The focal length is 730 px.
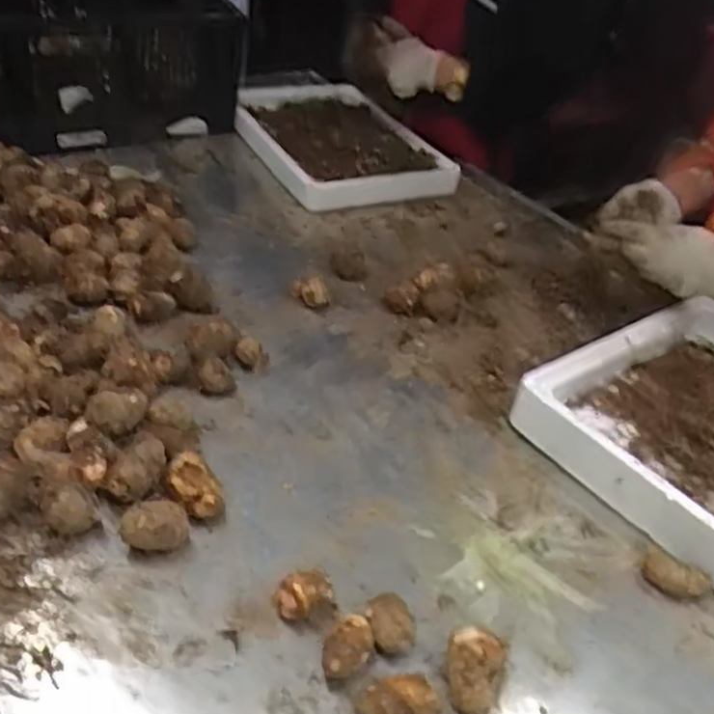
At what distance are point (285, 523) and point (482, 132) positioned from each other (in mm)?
1176

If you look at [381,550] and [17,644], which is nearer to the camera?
[17,644]

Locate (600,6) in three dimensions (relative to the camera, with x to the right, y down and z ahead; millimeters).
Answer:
(474, -684, 1465)

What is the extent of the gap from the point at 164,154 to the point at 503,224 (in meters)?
0.664

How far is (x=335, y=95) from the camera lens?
65.21 inches

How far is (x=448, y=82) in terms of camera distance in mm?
1393

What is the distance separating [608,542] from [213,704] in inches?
16.13

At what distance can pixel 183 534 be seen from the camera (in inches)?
25.10

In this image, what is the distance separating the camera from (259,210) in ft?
4.059

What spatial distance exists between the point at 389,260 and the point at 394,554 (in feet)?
1.884

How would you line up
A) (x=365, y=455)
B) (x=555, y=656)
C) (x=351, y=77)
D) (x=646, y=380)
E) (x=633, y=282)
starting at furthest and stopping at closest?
1. (x=351, y=77)
2. (x=633, y=282)
3. (x=646, y=380)
4. (x=365, y=455)
5. (x=555, y=656)

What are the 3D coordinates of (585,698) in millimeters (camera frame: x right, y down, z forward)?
(184, 276, 597)

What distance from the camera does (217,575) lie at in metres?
0.625

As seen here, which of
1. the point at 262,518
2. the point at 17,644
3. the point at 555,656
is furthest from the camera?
the point at 262,518

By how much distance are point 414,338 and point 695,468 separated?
1.229ft

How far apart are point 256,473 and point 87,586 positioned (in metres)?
0.195

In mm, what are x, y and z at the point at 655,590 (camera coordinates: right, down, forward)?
(275, 215, 685)

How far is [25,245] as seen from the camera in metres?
0.985

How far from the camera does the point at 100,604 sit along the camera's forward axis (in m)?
0.596

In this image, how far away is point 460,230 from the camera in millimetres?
1304

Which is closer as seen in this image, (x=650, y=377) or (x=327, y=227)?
(x=650, y=377)

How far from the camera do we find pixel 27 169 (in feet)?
3.889

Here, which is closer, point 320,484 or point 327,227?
point 320,484
